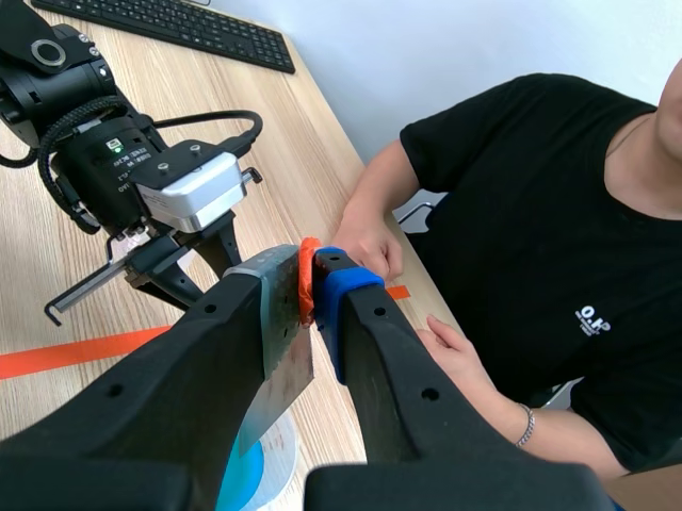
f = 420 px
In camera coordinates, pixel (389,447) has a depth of 0.070 m.
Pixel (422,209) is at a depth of 0.967 m.
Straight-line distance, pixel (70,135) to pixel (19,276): 0.188 m.
